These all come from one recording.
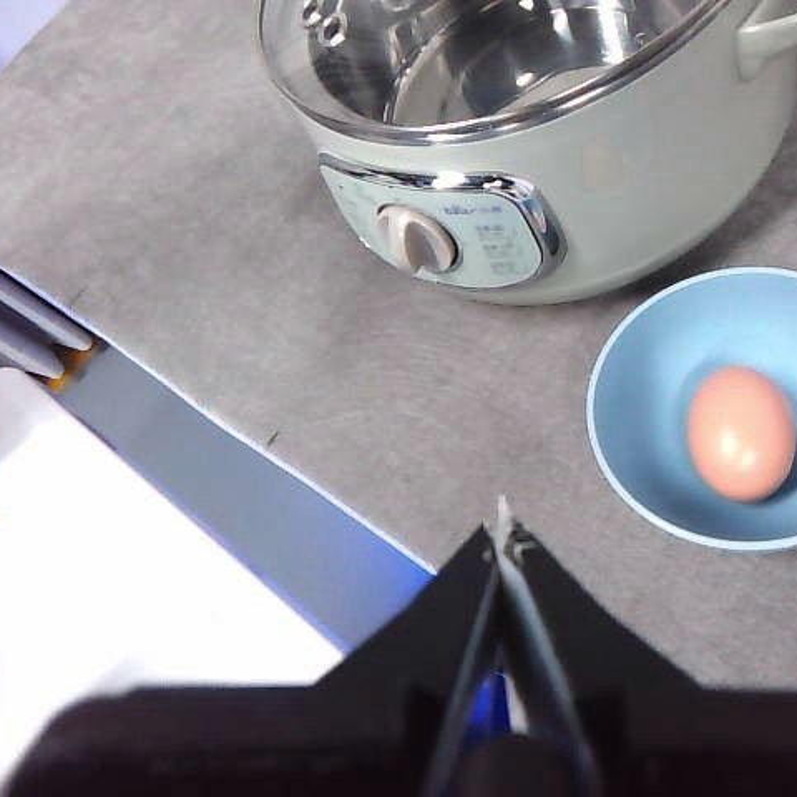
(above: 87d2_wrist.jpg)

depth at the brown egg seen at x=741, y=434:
30.2 cm
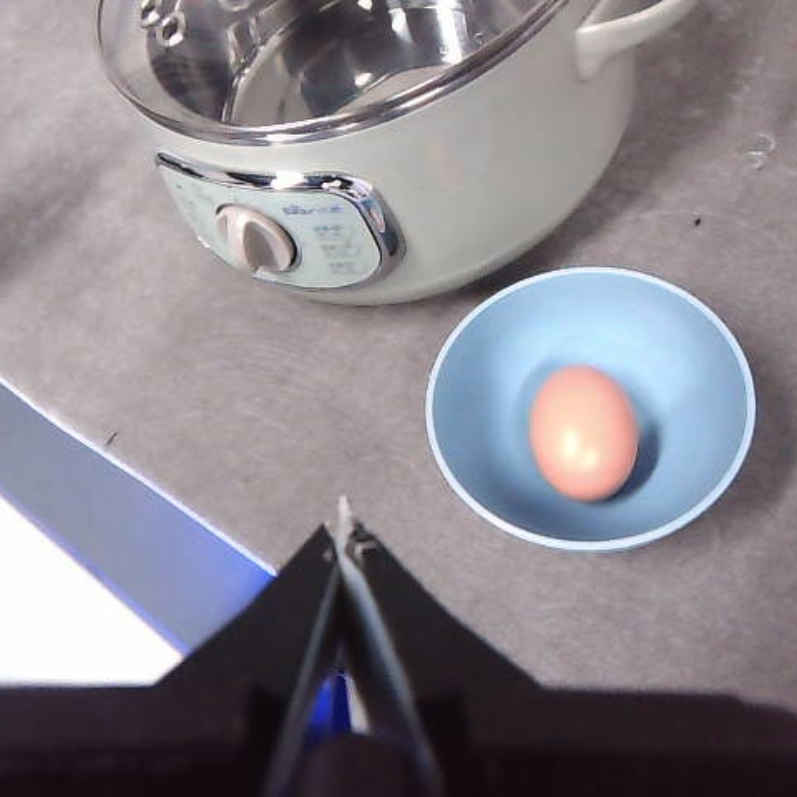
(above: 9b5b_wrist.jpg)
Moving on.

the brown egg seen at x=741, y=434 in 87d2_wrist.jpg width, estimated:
4.3 cm
